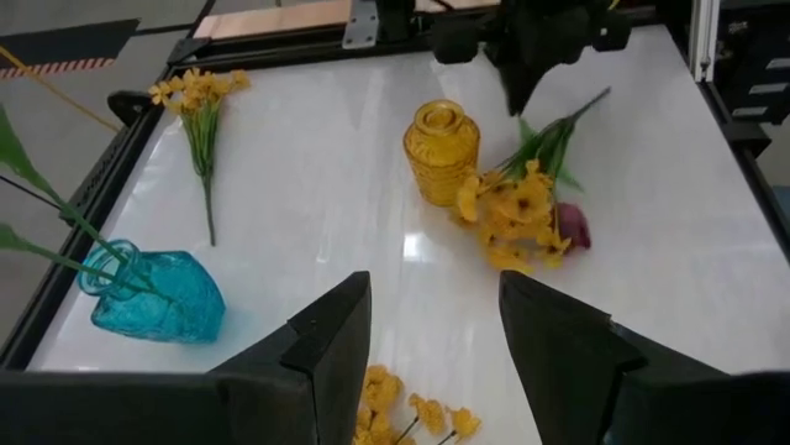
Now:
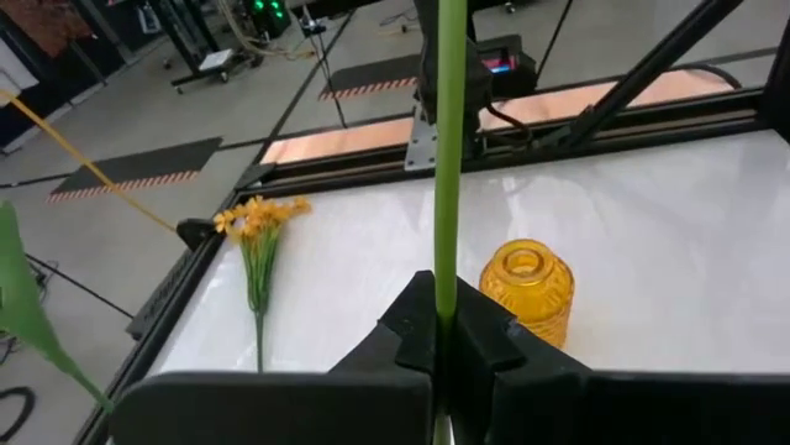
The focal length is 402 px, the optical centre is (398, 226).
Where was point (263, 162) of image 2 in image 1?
[196, 36]
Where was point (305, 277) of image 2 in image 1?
[248, 147]
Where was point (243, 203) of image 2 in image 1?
[180, 75]
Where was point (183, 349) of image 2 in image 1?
[132, 211]
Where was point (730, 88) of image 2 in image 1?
out of view
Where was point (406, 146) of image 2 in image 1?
[345, 25]
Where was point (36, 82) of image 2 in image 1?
out of view
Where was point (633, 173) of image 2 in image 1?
hidden
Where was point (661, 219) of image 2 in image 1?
[562, 98]
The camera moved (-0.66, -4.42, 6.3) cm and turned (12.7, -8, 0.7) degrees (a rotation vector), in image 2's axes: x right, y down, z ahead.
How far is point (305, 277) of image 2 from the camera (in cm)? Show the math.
Match in image 1: (248, 147)
Lens distortion: small
Corrected for the turn = (248, 147) rotated by (-12.7, 8, -0.7) degrees = (311, 240)
Parallax in y = 240 − 277 = -37 px
Pixels from centre = 240 − 226 = 14 px
Depth = (focal length × move down − pixels from centre × move ahead) / parallax = (402 × (-4.42) − 14 × 6.3) / (-37) = (-1776.84 − 88.2) / (-37) = -1865.04 / (-37) = 50.4 cm
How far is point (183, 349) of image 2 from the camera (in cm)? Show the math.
Match in image 1: (132, 211)
Lens distortion: small
Corrected for the turn = (132, 211) rotated by (-12.7, 8, -0.7) degrees = (203, 302)
Parallax in y = 302 − 349 = -47 px
Pixels from centre = 302 − 226 = 76 px
Depth = (focal length × move down − pixels from centre × move ahead) / parallax = (402 × (-4.42) − 76 × 6.3) / (-47) = (-1776.84 − 478.8) / (-47) = -2255.64 / (-47) = 48.0 cm
